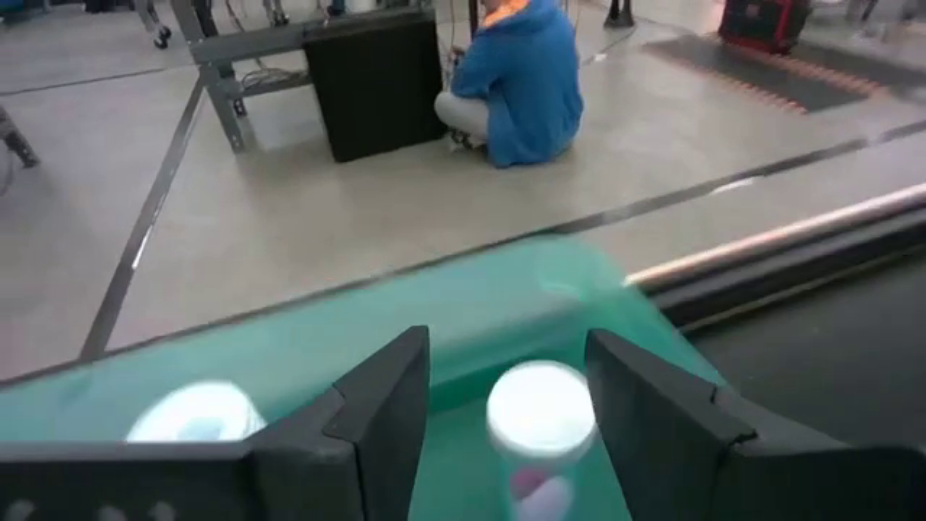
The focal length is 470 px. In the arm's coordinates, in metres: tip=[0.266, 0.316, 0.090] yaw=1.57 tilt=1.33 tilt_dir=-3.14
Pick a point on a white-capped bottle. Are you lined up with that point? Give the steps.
White-capped bottle: pixel (538, 413)
Going straight down, the gripper lands at: (509, 387)
Offset right in the picture ~ 0.006 m
Offset up in the picture ~ -0.006 m
Picture right, in the arm's axes = (cos(yaw), sin(yaw)) = (cos(1.57), sin(1.57)) = (0.001, 1.000)
Picture up, in the arm's axes = (-sin(yaw), cos(yaw)) = (-1.000, 0.001)
Move = offset right * picture right + offset up * picture up = 0.006 * (0.001, 1.000) + (-0.006) * (-1.000, 0.001) = (0.006, 0.006) m
Goal = tip + move = (0.266, 0.316) + (0.006, 0.006) = (0.272, 0.322) m
Distance to move = sqrt(0.006**2 + 0.006**2) = 0.008 m
Lined up (within 0.02 m)? 0.008 < 0.02, so yes
